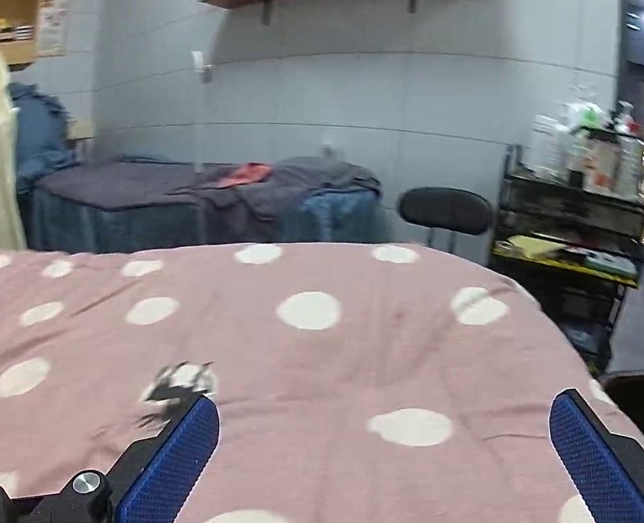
**Which one is more distant from the lens: pixel [575, 98] or pixel [92, 38]?**
pixel [92, 38]

**In three-dimensional space, how far apart are pixel [642, 17] and pixel [226, 2]? (Unit: m)**
4.04 m

**Pixel [226, 2] is how far from the camera? (Unit: m)**
1.62 m

